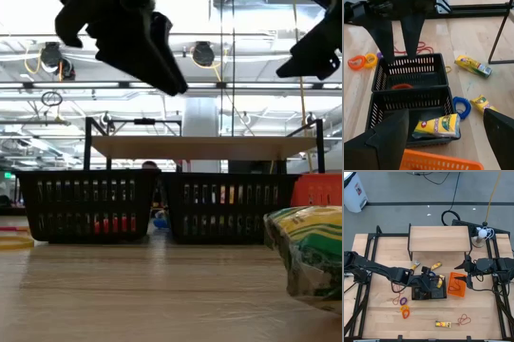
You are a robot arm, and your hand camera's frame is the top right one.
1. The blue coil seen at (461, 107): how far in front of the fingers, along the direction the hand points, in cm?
About 21.3cm
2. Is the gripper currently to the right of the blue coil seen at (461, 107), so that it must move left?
No
